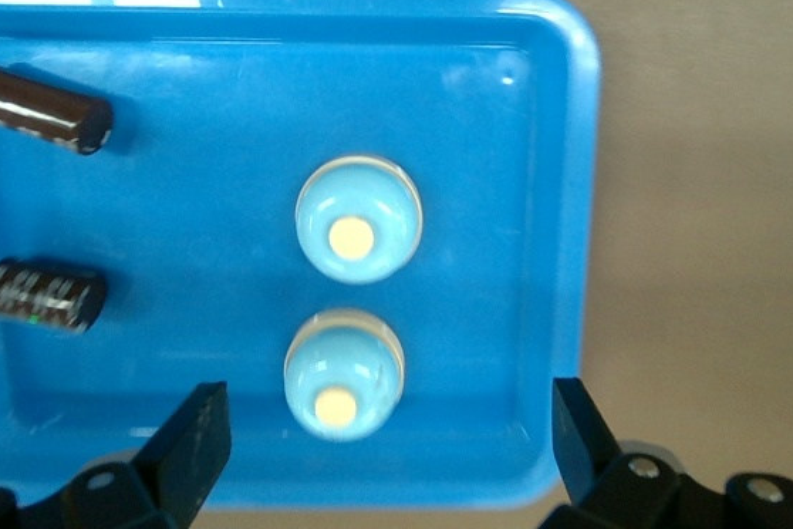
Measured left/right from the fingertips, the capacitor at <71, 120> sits 6 inches left.
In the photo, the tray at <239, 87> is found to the left of the gripper.
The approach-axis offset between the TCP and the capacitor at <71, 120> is 4 inches.
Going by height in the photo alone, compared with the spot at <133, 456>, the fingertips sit higher.
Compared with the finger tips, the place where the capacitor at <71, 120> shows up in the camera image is higher.
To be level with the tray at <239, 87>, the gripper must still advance 5 inches.
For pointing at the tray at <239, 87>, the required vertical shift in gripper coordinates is up.
